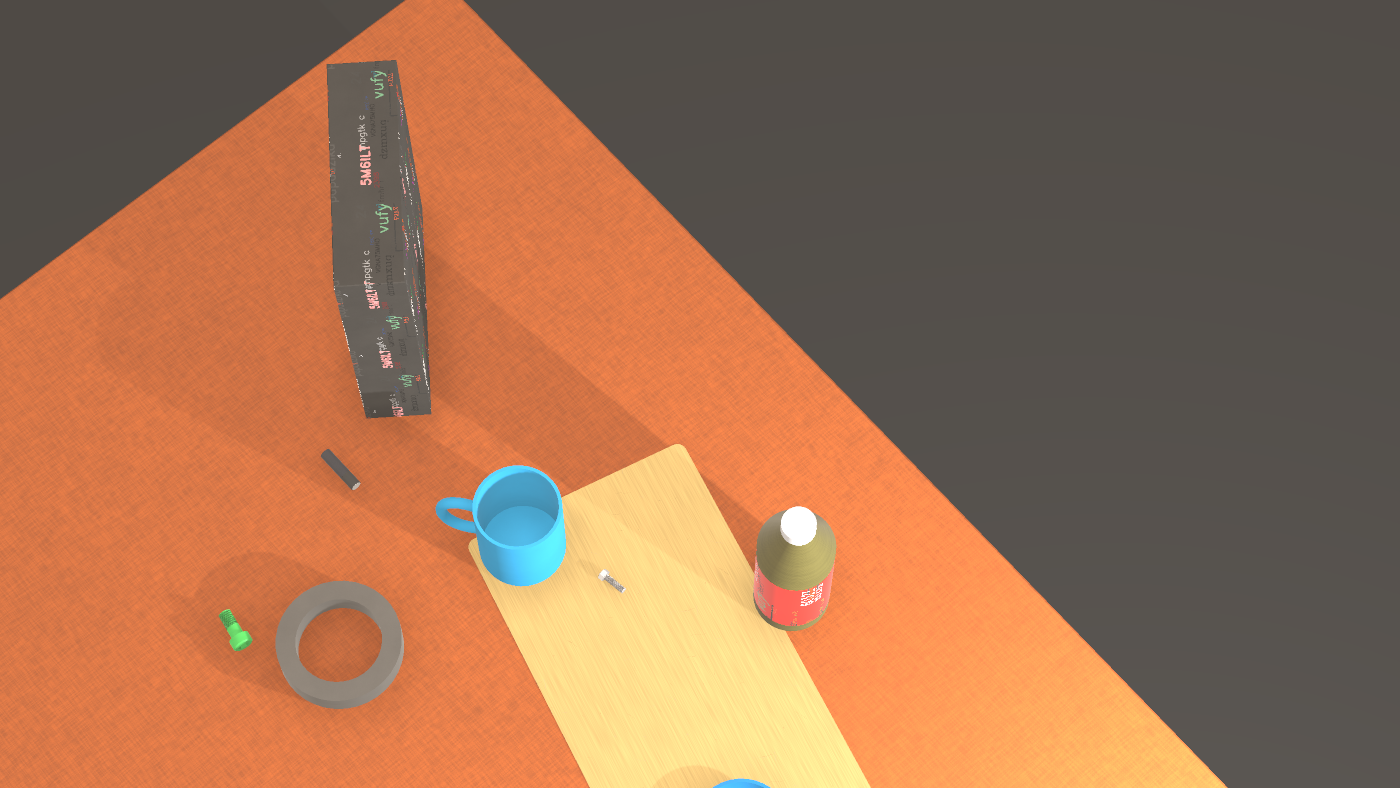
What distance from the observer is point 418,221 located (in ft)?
9.055

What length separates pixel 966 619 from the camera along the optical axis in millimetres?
2691

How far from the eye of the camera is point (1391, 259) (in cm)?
376.7

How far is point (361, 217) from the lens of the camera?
2.521 m

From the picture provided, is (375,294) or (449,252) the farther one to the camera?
(449,252)

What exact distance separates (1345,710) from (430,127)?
4.463ft

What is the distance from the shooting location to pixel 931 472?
3.653 metres

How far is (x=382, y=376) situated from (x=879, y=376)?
3.745ft

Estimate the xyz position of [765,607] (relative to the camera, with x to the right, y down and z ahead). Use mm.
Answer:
(57, 187, 2656)

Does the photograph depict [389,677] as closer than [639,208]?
Yes

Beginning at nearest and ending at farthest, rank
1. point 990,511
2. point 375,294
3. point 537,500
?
point 375,294 < point 537,500 < point 990,511

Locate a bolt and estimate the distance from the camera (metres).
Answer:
[235, 631], 2.666 metres

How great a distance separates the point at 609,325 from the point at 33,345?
0.530 meters

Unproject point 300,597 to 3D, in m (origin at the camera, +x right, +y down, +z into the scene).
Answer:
(-0.352, 0.179, 2.669)

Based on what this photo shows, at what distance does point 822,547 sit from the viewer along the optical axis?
2559 millimetres

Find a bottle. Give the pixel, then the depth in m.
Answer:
[794,569], 2.557 m

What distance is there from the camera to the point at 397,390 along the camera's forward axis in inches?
106.52

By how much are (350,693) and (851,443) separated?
50.6 cm

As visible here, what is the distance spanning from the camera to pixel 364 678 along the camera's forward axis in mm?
2641
